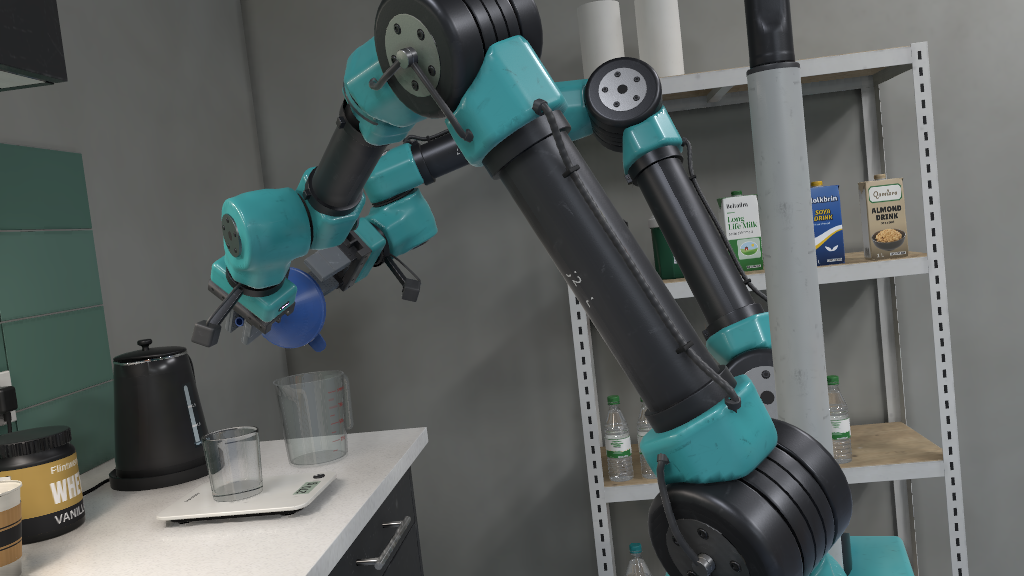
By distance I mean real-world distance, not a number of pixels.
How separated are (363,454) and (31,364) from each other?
1.921 ft

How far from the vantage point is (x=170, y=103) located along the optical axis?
210.2 centimetres

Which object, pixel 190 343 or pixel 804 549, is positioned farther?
pixel 190 343

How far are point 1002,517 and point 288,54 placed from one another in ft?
8.182

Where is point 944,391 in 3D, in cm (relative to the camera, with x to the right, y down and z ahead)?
(104.4, 25.0, 210.4)

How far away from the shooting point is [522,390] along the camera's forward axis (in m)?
2.622

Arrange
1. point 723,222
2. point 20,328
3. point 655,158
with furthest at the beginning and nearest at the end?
point 723,222
point 20,328
point 655,158

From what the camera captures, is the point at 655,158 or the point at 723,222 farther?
the point at 723,222

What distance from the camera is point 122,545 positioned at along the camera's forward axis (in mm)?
1158

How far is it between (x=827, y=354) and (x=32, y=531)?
206.5 cm

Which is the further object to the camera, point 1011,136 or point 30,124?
point 1011,136

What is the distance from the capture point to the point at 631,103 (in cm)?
121.7

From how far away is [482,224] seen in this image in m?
2.594

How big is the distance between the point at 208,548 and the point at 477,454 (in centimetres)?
157.8

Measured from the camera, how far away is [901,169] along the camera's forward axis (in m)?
2.470

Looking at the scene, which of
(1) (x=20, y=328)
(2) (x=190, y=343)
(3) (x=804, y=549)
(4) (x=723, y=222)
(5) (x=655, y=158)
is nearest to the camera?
(3) (x=804, y=549)

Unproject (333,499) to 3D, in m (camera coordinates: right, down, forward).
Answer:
(-0.259, 0.306, 1.262)

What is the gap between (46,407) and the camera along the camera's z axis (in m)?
1.517

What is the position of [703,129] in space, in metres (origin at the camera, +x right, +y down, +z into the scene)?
(0.552, -0.457, 2.513)

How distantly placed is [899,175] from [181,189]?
1936 mm

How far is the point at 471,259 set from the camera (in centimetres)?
260.6

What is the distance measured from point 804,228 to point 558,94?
0.324 meters

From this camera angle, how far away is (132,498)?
1392 mm
